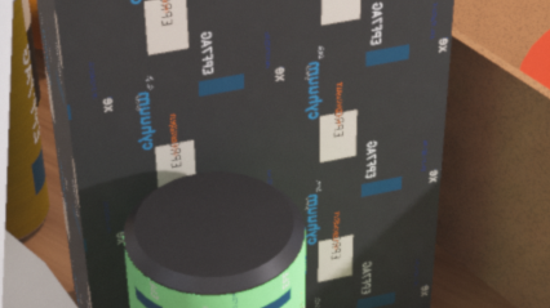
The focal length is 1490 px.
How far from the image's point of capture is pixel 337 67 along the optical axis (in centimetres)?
56.6

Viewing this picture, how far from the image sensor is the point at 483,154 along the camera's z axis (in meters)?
0.65

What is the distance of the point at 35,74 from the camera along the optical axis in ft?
2.56

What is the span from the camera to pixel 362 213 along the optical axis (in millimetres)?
617

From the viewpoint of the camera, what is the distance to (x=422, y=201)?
623mm

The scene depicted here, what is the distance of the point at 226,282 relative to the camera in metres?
0.52

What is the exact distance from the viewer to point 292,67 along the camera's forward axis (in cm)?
56.0

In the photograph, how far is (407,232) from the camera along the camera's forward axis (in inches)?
24.86

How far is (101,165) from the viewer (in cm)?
56.3
